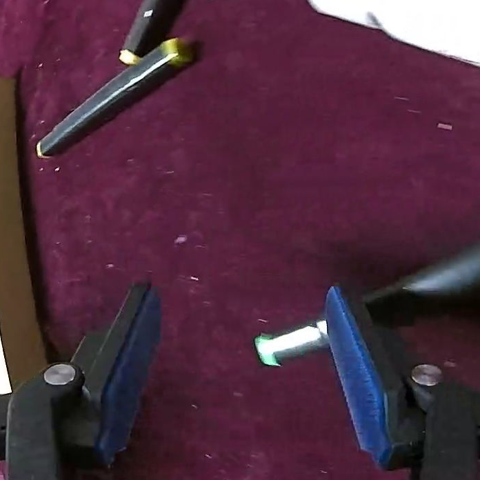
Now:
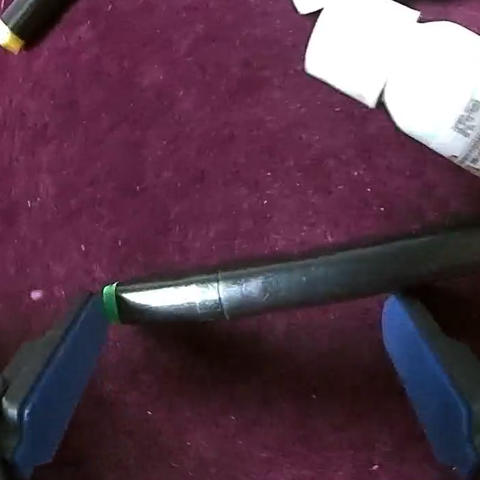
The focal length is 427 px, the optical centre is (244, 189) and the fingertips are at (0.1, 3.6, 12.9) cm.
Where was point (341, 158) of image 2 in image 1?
[376, 77]
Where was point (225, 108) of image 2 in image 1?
[288, 66]
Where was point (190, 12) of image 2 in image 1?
[250, 4]
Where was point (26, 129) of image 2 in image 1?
[161, 121]
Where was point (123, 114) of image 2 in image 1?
[222, 93]
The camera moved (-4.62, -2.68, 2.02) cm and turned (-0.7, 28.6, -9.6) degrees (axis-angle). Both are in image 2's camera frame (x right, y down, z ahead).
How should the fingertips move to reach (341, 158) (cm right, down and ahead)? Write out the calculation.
In image 1: (376, 77)
Lens distortion: large, but it mostly cancels out here
With the camera's turn undone = (376, 77) rotated by (0.7, -28.6, 9.6) degrees = (176, 80)
Parallax in x = 176 - 341 = -165 px
Pixels from centre = 176 - 244 = -68 px
Depth = (focal length * move right - pixels from centre * move ahead) / parallax = (427 * (-4.62) - (-68) * 2.02) / (-165) = (-1972.74 - (-137.36)) / (-165) = -1835.38 / (-165) = 11.1 cm
Right of the camera = (x - centre x) * depth / focal length = (341 - 244) * 11.1 / 427 = 2.5 cm
Down from the camera = (y - centre y) * depth / focal length = (158 - 189) * 11.1 / 427 = -0.8 cm
Offset = (right, down, depth) - fingertips = (2.5, -0.8, 11.1) - (0.1, 3.6, 12.9) = (2.4, -4.4, -1.8) cm
Would the fingertips close on that exact spot? no
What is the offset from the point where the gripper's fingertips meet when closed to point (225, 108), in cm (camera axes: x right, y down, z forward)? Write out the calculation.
In image 1: (288, 66)
Lens distortion: small
With the camera's turn undone = (288, 66) rotated by (0.7, -28.6, 9.6) degrees = (89, 43)
Parallax in x = 89 - 225 = -136 px
Pixels from centre = 89 - 244 = -155 px
Depth = (focal length * move right - pixels from centre * move ahead) / parallax = (427 * (-4.62) - (-155) * 2.02) / (-136) = (-1972.74 - (-313.1)) / (-136) = -1659.64 / (-136) = 12.2 cm
Right of the camera = (x - centre x) * depth / focal length = (225 - 244) * 12.2 / 427 = -0.5 cm
Down from the camera = (y - centre y) * depth / focal length = (108 - 189) * 12.2 / 427 = -2.3 cm
Offset = (right, down, depth) - fingertips = (-0.5, -2.3, 12.2) - (0.1, 3.6, 12.9) = (-0.6, -5.9, -0.7) cm
Would the fingertips close on that exact spot? no
